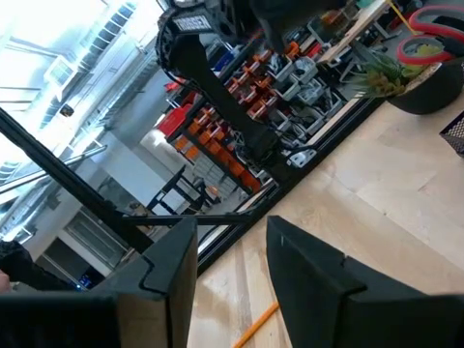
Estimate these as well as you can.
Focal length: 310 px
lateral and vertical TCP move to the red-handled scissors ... 0.275 meters to the right; 0.102 meters up
